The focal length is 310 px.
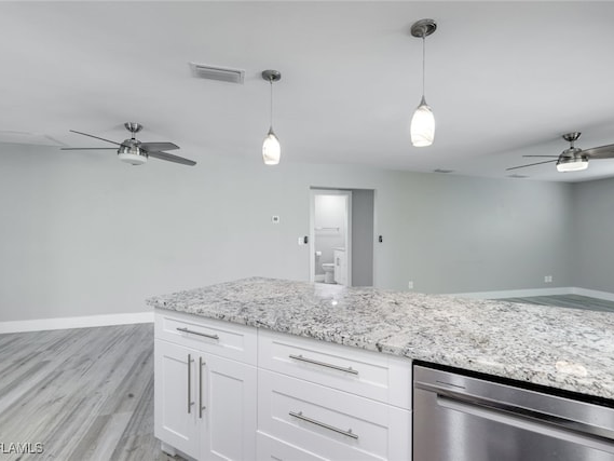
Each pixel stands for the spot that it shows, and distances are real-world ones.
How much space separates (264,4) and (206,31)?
1.29 feet

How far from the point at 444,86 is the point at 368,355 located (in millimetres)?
1973

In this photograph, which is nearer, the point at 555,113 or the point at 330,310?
the point at 330,310

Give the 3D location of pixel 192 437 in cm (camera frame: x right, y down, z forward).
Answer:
(-61, 111, 165)

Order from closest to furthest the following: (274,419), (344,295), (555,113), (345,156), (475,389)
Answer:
(475,389) < (274,419) < (344,295) < (555,113) < (345,156)

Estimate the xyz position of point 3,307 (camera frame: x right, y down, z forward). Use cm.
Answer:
(-373, 94, 387)

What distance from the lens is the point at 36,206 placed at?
3.95m

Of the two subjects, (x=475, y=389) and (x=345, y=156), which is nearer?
(x=475, y=389)

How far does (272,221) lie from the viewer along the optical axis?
193 inches

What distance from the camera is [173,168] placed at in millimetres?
4441

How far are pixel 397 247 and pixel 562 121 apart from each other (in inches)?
121

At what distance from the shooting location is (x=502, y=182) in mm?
6135

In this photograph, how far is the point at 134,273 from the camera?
4300mm

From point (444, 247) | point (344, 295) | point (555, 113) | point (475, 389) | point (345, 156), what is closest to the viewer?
point (475, 389)

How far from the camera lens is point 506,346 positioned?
3.60 feet

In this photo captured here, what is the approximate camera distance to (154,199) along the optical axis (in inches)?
172

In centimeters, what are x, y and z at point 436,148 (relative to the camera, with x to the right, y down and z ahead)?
(170, -107, 397)

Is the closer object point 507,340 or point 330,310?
point 507,340

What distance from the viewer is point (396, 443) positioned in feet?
3.70

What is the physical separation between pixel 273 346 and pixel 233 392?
36 centimetres

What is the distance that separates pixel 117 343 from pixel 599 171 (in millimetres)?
7671

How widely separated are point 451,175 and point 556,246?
118 inches

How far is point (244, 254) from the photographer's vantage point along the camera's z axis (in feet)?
15.6
